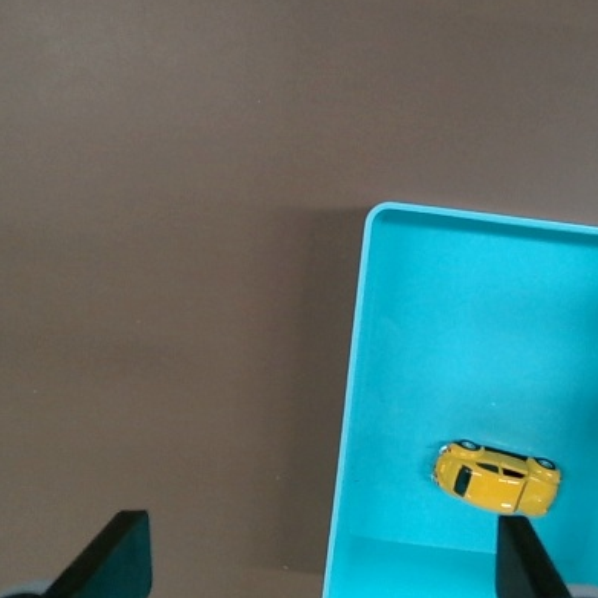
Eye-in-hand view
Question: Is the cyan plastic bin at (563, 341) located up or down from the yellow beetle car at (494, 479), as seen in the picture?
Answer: up

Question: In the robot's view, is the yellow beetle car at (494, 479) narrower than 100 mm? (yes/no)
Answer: yes

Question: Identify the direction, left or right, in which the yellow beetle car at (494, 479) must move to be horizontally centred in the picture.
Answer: left

